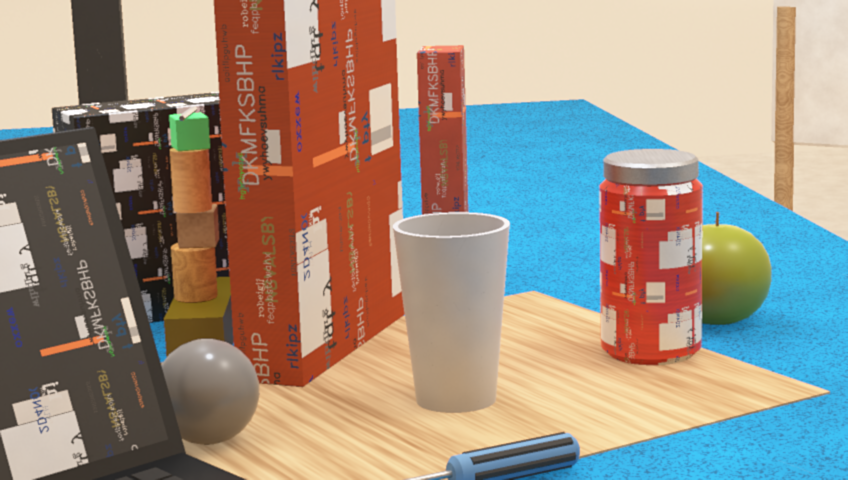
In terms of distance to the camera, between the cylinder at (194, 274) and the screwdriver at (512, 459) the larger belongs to the cylinder.
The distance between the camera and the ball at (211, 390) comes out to 94.5 cm.
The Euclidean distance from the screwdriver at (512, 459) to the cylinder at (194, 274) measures 35.1 cm.
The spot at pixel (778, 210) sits 158.6 cm from the camera.
